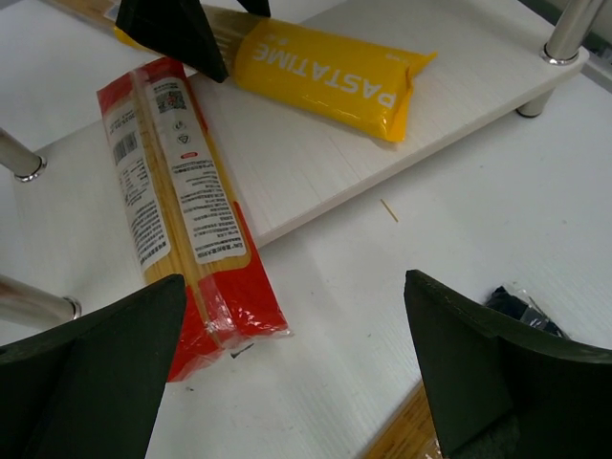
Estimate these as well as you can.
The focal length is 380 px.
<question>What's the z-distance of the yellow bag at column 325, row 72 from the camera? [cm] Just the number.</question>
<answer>30.9</answer>
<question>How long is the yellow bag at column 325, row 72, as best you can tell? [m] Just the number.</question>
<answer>0.157</answer>
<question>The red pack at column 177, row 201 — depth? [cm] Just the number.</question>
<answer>27.4</answer>
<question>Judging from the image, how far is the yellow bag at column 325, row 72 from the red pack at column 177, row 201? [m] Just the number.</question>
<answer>0.158</answer>
